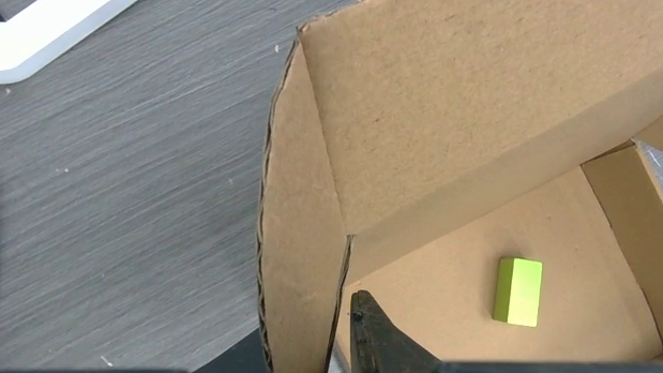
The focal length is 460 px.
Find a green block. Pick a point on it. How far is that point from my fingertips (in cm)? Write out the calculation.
Where the fingertips would meet: pixel (330, 295), depth ≈ 14.9 cm
Green block: pixel (516, 306), depth ≈ 35.5 cm
Ahead = object depth - fingertip depth = 35.5 - 14.9 = 20.6 cm
Right of the fingertips ≈ 14.0 cm
Down from the fingertips ≈ 3.3 cm
Straight-line distance = sqrt(ahead^2 + right^2 + down^2) = sqrt(20.6^2 + 14.0^2 + 3.3^2) = 25.1 cm
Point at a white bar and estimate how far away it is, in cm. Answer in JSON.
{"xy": [5, 55], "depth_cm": 31.9}
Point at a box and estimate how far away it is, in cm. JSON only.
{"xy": [472, 92], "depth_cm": 10.9}
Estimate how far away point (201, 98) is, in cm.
35.8
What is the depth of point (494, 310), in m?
0.38
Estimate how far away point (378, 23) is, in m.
0.09
